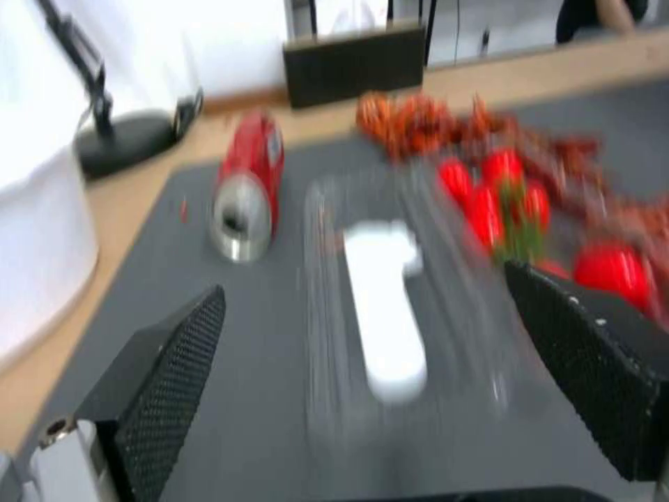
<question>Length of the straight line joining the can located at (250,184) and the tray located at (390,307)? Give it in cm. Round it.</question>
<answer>Looks like 14 centimetres.</answer>
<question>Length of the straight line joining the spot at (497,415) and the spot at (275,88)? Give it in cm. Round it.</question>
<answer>Looks like 58 centimetres.</answer>
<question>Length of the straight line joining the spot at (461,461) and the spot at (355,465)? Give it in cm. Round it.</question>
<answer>Looks like 5 centimetres.</answer>
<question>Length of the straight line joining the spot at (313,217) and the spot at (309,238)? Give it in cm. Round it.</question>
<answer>Looks like 2 centimetres.</answer>
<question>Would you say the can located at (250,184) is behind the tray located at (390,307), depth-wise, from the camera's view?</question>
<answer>Yes</answer>
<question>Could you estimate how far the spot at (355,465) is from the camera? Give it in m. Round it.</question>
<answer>It's 0.17 metres away.</answer>
